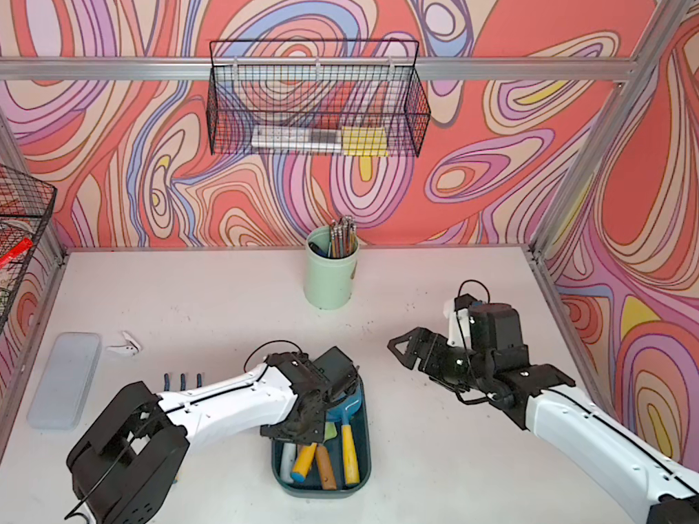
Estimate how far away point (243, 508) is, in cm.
84.8
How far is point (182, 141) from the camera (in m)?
1.05
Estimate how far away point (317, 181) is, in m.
1.14
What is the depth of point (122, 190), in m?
1.14
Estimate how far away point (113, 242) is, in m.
1.25
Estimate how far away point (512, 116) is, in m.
1.02
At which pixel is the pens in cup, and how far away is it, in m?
(341, 238), 1.025 m
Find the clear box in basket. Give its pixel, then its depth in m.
(317, 138), 0.835 m
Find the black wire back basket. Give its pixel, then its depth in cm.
(312, 97), 99.0 cm
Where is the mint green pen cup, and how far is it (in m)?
(331, 252), 1.063 m
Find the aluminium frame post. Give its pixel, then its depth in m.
(596, 155), 1.046 m
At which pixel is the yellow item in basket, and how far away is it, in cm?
(369, 140), 93.6 cm
